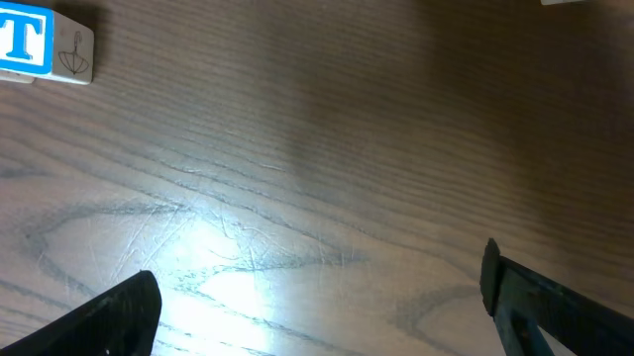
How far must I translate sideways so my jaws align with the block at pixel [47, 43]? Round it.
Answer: left by 0.12 meters
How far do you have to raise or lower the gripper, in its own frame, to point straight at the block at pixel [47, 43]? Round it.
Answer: up by 0.07 meters
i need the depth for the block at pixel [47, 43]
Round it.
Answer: ~0.15 meters
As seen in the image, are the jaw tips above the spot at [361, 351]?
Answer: yes
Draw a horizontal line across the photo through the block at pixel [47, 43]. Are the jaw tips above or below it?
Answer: below
